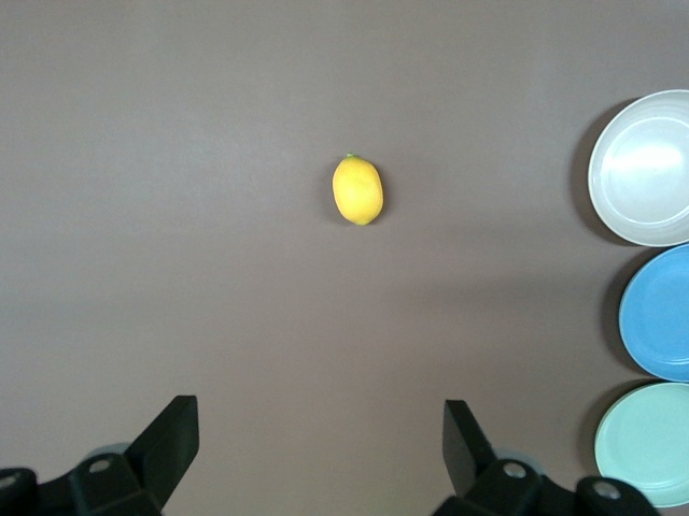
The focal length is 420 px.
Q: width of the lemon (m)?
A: 0.061 metres
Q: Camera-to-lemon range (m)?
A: 0.519 metres
